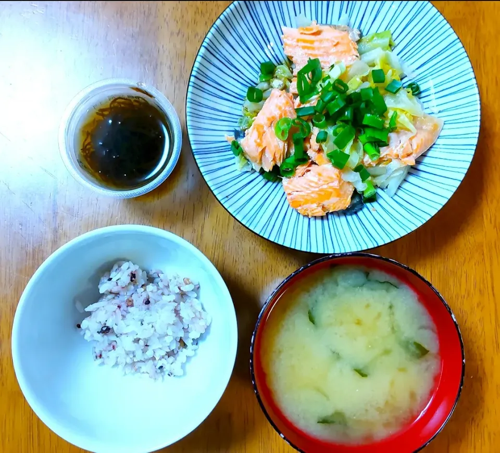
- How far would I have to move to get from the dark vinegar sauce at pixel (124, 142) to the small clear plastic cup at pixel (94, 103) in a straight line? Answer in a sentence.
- The distance is about 1 inch.
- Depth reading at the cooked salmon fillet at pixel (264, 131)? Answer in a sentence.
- Its depth is about 15 inches.
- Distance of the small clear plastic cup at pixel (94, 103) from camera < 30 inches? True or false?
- true
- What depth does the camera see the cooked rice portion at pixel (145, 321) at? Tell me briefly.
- Close to 15 inches.
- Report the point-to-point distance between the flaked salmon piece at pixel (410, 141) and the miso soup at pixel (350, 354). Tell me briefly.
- About 5 inches apart.
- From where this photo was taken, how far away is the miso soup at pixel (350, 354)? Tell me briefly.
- Maybe 14 inches.
